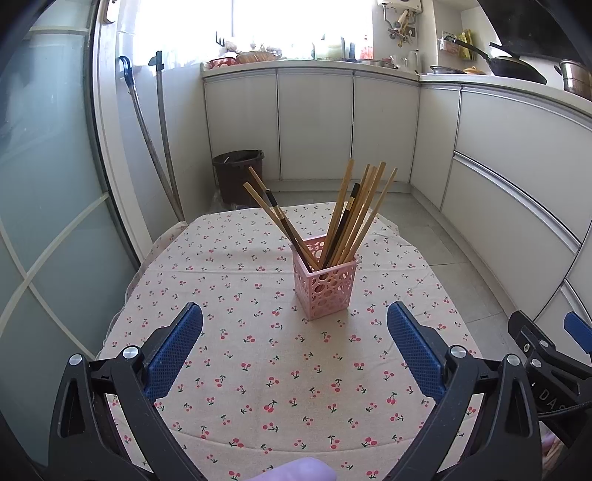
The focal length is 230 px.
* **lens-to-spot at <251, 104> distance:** 102.2 cm
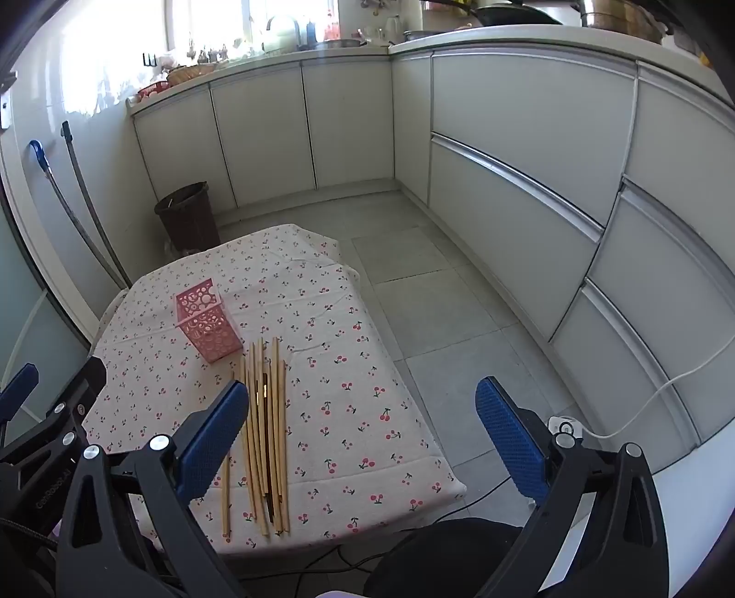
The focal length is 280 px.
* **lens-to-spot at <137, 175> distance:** 84.5 cm
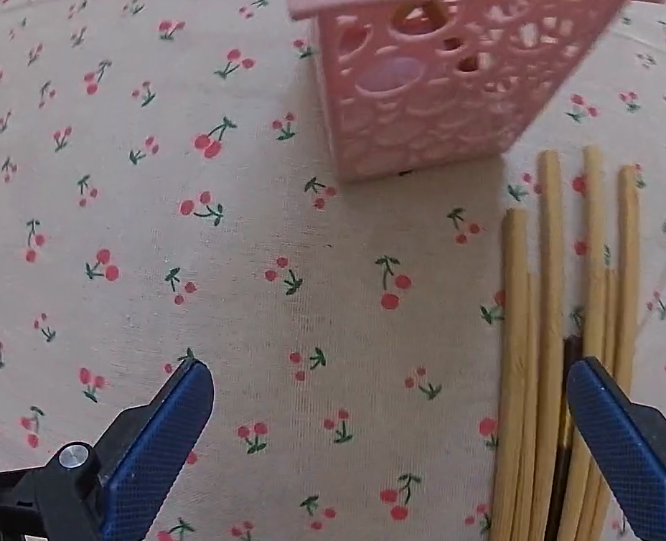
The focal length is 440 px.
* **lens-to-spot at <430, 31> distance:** 7.7 cm
